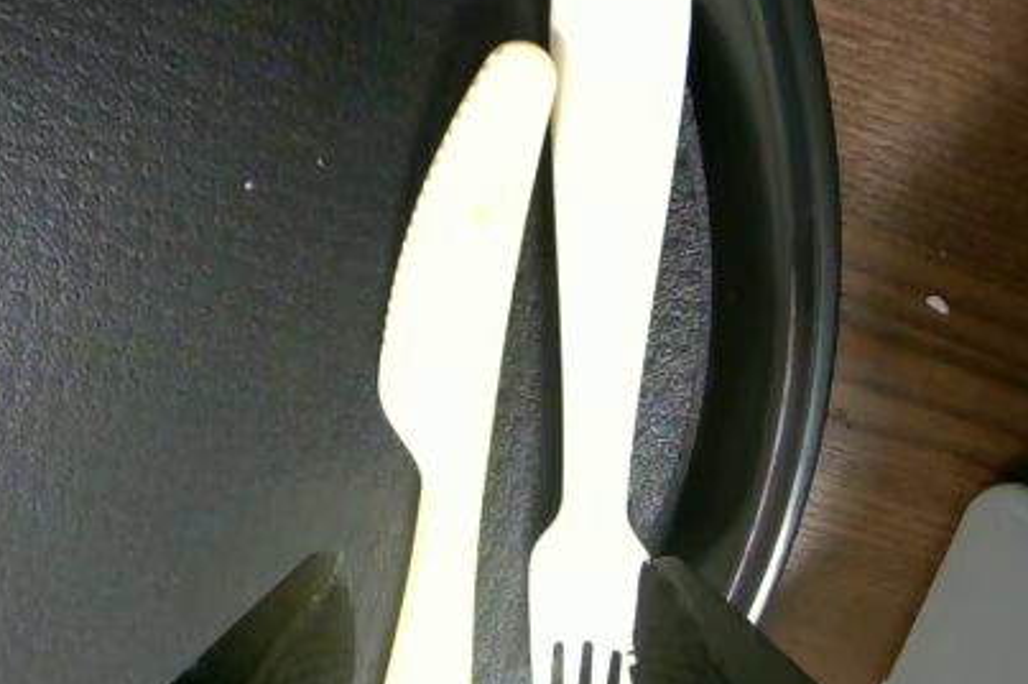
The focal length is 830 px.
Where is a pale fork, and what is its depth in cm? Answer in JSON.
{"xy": [616, 220], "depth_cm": 13.8}
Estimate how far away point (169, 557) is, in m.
0.170
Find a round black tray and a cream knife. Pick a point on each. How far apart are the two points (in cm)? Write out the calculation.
Round black tray: at (67, 220), depth ≈ 14.7 cm
Cream knife: at (460, 274), depth ≈ 14.4 cm
Gap in the image plane ≈ 7.1 cm
Depth gap = 14.7 − 14.4 = 0.3 cm
Total distance = √(gap in the image plane² + depth gap²) = √(7.1² + 0.3²) = 7.1 cm
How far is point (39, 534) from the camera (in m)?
0.168
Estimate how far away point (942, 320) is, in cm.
16.1
